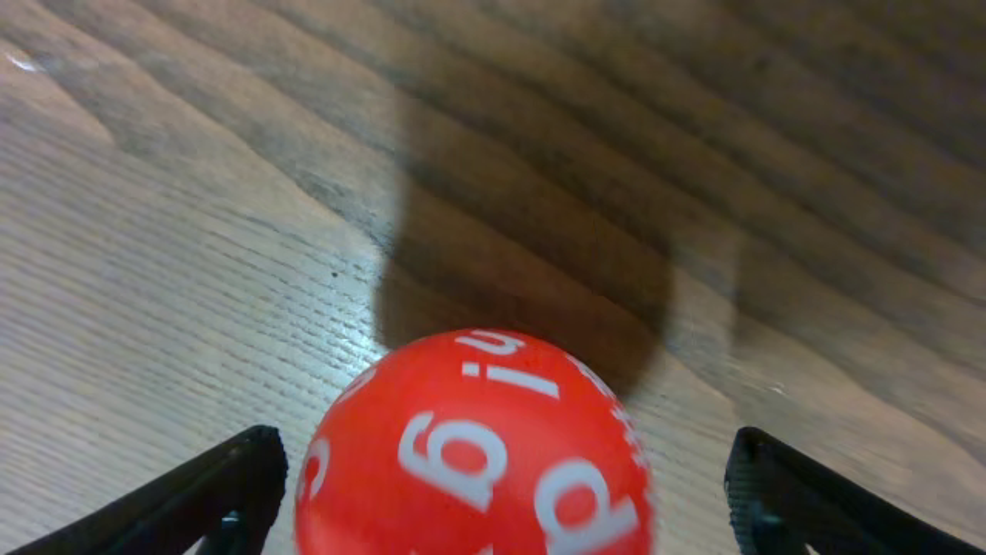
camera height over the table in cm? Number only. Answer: 11.2
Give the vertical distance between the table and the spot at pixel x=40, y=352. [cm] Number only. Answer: 0.0
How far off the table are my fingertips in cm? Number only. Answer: 3.1
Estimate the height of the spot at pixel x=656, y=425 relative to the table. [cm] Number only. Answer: 0.0
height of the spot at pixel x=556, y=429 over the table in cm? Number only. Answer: 4.7
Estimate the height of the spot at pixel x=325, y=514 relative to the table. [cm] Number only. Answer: 5.4
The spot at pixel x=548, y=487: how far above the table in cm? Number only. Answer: 5.3
